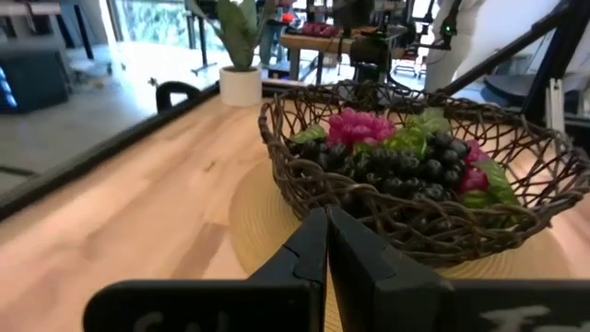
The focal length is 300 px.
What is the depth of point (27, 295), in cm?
23.8
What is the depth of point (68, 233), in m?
0.30
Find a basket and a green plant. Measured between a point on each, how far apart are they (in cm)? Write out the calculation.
Basket: pixel (546, 166), depth ≈ 29.5 cm
Green plant: pixel (238, 31), depth ≈ 59.1 cm
Offset across the image ≈ 45.5 cm
Depth offset = 59.1 - 29.5 = 29.6 cm
Distance = sqrt(offset across the image^2 + depth offset^2) = sqrt(45.5^2 + 29.6^2) = 54.3 cm
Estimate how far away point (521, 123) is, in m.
0.34
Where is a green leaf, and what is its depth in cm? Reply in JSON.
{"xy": [314, 133], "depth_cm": 35.5}
